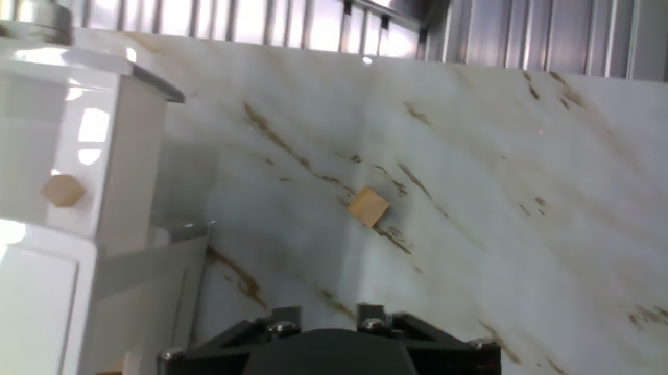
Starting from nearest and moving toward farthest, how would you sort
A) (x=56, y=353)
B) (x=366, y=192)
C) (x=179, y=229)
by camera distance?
(x=56, y=353), (x=179, y=229), (x=366, y=192)

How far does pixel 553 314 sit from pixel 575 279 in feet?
0.128

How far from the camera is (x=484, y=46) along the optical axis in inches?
18.53

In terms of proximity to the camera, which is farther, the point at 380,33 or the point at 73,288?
the point at 380,33

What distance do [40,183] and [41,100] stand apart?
0.069 metres

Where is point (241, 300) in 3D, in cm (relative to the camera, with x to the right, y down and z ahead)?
(-9.7, 11.9, 47.9)

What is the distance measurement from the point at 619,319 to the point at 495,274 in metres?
0.122

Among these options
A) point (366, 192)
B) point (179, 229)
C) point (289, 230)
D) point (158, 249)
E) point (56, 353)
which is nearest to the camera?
point (56, 353)

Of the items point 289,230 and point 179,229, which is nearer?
point 179,229

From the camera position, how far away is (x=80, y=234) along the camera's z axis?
0.296 metres

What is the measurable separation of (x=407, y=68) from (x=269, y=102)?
0.144 metres

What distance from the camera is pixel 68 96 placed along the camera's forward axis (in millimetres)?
389

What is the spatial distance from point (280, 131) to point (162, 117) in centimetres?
13.3

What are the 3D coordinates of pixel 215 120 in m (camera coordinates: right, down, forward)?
(-0.125, -0.065, 0.487)

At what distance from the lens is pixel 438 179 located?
467 millimetres

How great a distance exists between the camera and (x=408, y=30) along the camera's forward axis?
477 mm

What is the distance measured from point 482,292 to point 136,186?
0.327 meters

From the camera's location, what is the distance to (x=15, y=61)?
1.021 ft

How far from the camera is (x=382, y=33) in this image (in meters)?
0.479

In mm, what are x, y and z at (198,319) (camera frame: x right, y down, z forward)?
(-141, 139, 482)

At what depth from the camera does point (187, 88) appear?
0.490 meters

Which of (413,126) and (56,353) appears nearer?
(56,353)

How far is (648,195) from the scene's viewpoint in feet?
1.478
